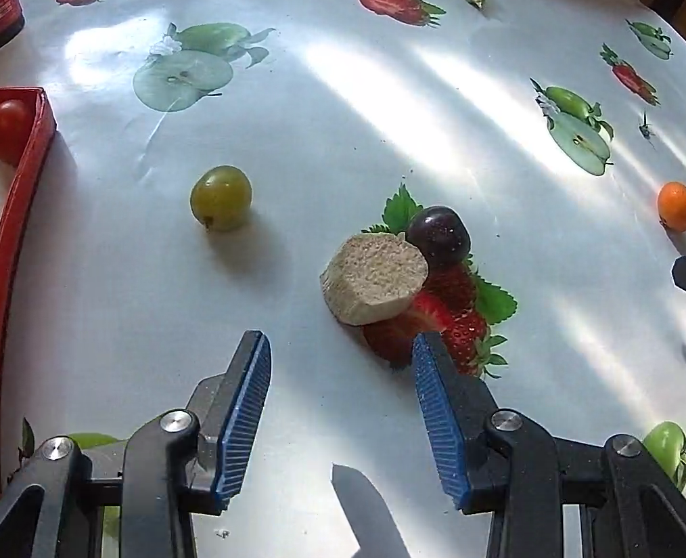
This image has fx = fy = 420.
Which of the two, the round table at (361, 115) or the beige cylindrical chunk at (376, 280), is further from the camera?
The round table, I'd say.
Can you tell me which is farther away, the point at (500, 445) or the round green grape-like fruit at (220, 199)?
The round green grape-like fruit at (220, 199) is farther.
What's the distance to the red-rimmed tray at (3, 250) from the camera position?
I'd estimate 0.129 m.
what is distance of the glossy dark plum at (438, 229) to the camera
It's 0.169 m away.
Determine whether the point at (619, 266) is positioned at a distance of less than 0.5 m from the camera.
yes
I need to know: is the point at (615, 18) nearer the camera than the point at (318, 72) is?
no
